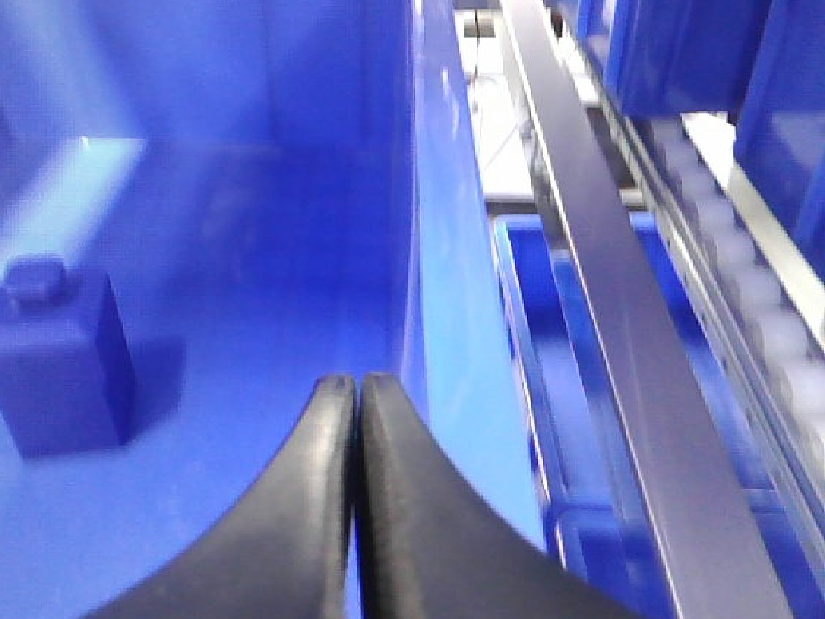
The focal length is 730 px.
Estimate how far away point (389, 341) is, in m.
0.376
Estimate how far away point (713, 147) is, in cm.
55.1
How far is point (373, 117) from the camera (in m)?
0.526
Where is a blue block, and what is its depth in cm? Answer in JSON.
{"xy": [53, 353], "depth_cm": 28.5}
